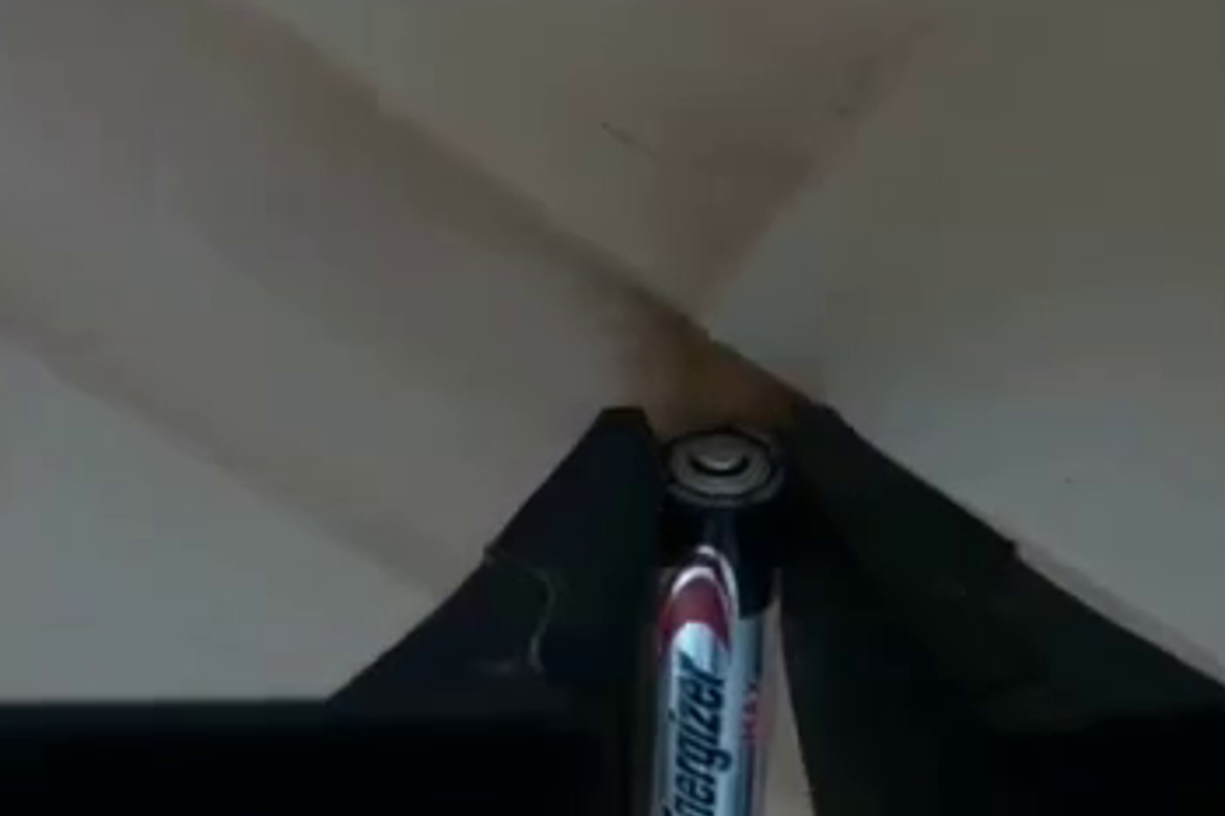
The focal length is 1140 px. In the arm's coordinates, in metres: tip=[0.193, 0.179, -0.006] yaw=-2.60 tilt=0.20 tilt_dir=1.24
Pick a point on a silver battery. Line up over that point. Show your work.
Silver battery: pixel (701, 646)
Going straight down, the gripper lands at: (719, 446)
Gap right in the picture ≈ 0.000 m
Gap up in the picture ≈ -0.008 m
Picture right, in the arm's axes = (cos(yaw), sin(yaw)) = (cos(-2.60), sin(-2.60)) = (-0.857, -0.516)
Picture up, in the arm's axes = (-sin(yaw), cos(yaw)) = (0.516, -0.857)
Move = gap right × picture right + gap up × picture up = 0.000 × (-0.857, -0.516) + (-0.008) × (0.516, -0.857) = (-0.004, 0.007) m
New position = tip + move = (0.193, 0.179) + (-0.004, 0.007) = (0.189, 0.186) m
Distance to move = √((-0.004)² + 0.007²) = 0.008 m
Lined up to begin with (within 0.02 m)? 0.008 < 0.02, so yes
